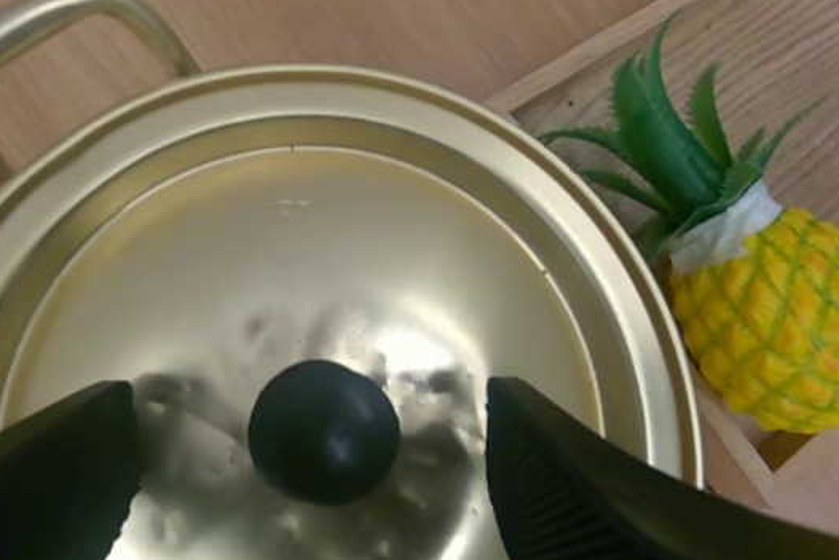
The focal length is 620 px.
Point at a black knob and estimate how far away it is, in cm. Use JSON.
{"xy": [324, 429], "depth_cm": 10.4}
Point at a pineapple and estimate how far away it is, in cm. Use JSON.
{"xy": [771, 286], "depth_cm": 16.9}
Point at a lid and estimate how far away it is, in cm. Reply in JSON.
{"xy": [243, 225], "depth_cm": 14.4}
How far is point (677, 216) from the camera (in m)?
0.191
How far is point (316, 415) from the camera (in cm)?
10.5
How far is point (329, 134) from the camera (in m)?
0.152
